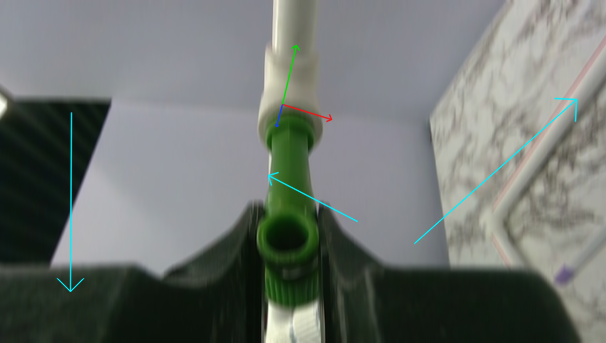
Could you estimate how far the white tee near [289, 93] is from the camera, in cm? Approx. 17.1 cm
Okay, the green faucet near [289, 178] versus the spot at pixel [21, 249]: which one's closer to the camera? The green faucet near [289, 178]
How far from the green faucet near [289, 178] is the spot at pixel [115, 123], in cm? Approx. 91.8 cm
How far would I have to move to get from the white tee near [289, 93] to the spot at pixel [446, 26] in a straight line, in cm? Approx. 61.0 cm
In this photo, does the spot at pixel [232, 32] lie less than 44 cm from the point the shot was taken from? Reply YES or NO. NO
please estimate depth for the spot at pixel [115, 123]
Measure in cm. Approx. 87.0 cm
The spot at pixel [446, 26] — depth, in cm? Approx. 63.4 cm
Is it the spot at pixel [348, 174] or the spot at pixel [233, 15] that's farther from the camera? The spot at pixel [348, 174]
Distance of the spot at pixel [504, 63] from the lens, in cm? Approx. 57.0 cm
